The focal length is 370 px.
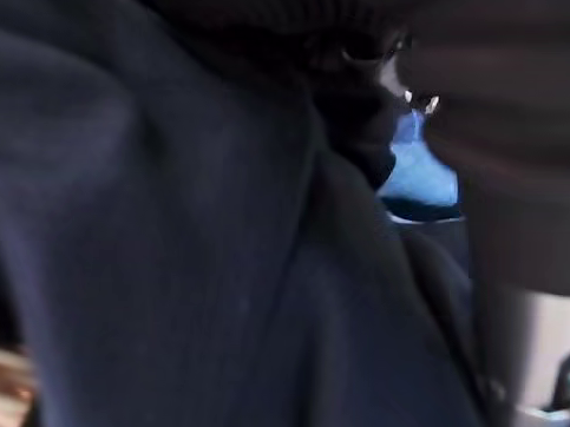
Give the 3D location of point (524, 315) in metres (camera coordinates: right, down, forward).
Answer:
(0.052, 0.022, 0.077)

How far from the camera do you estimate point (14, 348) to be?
93 millimetres

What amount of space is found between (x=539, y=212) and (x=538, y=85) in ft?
0.083

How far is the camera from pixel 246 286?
0.087 meters

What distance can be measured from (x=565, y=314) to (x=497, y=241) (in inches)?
0.82

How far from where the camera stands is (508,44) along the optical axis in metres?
0.061

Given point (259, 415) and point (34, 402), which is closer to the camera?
point (259, 415)

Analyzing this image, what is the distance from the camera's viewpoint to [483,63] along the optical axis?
0.065 m

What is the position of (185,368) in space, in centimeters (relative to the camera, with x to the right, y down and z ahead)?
(-2.1, 3.3, 7.7)

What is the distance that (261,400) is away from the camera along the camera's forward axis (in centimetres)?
6.8

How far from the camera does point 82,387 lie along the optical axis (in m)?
0.068

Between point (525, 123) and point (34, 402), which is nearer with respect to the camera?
point (525, 123)

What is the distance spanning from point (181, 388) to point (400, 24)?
0.082m

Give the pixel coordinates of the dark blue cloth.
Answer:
(192, 293)

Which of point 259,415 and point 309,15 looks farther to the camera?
point 309,15

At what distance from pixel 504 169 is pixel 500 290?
0.108ft

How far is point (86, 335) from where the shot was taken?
0.260ft

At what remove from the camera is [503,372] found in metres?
0.090
